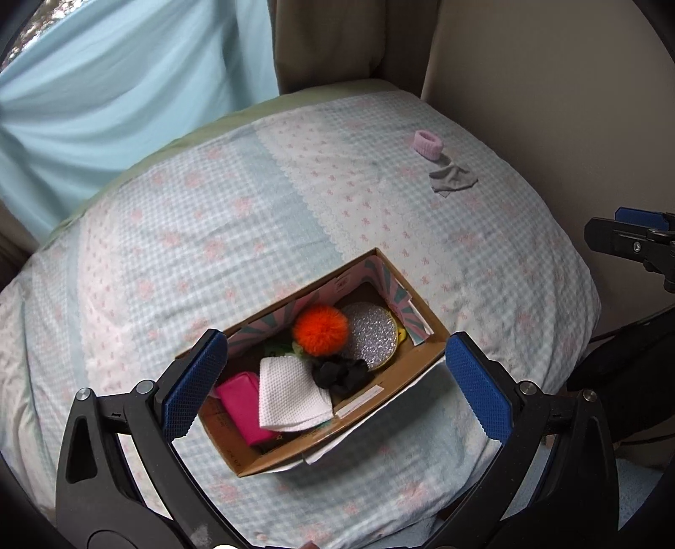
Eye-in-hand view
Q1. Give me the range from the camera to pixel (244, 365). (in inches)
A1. The depth is 14 inches.

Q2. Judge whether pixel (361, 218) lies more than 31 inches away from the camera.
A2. No

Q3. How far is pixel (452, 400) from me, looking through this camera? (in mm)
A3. Estimated at 332 millimetres.

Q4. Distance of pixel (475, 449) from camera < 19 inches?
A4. Yes

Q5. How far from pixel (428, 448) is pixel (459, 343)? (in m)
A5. Estimated: 0.34 metres.

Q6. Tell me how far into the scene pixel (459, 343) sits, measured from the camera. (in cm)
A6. 10 centimetres or so.

